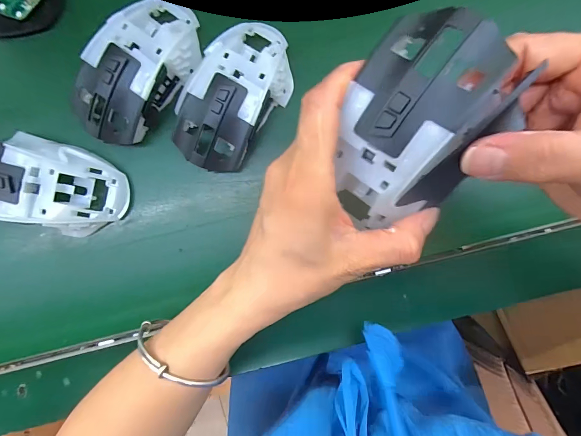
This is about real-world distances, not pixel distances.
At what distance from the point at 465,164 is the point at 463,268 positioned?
162 millimetres

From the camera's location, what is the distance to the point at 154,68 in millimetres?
212

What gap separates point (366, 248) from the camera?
15.7 centimetres

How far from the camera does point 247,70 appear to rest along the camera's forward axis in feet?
0.710

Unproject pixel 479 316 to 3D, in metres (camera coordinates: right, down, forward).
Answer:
(0.260, 0.136, 0.431)

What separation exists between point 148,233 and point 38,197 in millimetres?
74

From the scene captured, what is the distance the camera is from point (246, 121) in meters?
0.216

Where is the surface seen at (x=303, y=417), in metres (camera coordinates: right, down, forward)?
(0.008, 0.131, 0.206)

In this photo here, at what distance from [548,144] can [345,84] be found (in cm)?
8.6

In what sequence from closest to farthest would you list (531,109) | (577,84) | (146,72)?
(577,84) < (531,109) < (146,72)

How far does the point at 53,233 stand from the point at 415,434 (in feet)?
0.954

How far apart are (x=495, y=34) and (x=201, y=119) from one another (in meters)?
0.172

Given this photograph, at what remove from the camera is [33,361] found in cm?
25.9

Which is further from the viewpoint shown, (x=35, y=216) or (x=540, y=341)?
(x=540, y=341)

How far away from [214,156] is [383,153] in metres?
0.132

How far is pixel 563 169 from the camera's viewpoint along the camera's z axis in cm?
12.2

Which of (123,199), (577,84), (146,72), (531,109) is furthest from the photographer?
(123,199)

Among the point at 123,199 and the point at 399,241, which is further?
the point at 123,199

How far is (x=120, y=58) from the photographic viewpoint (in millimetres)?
208

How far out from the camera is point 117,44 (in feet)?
0.685

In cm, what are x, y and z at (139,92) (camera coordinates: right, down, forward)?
(-10.3, -8.5, 21.4)

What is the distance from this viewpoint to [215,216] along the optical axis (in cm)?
25.1
